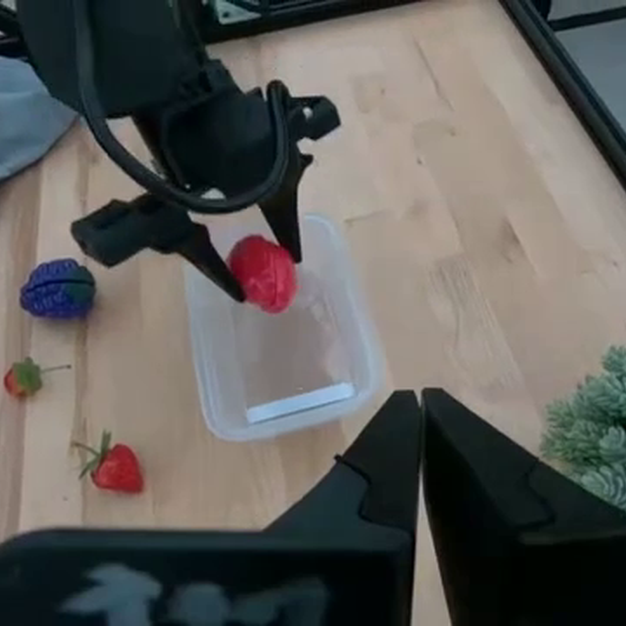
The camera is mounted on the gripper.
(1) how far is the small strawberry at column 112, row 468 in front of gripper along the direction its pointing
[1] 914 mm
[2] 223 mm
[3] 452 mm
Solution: 2
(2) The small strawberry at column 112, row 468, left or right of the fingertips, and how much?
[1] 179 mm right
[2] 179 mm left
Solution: 2
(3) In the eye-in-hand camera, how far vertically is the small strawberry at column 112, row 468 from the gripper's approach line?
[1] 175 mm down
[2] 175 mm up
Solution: 1
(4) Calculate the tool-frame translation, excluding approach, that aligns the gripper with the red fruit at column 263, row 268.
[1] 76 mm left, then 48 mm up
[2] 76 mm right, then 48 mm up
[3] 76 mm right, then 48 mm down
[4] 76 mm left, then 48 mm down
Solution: 4
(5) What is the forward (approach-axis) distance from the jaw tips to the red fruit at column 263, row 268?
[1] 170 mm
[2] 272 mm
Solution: 2
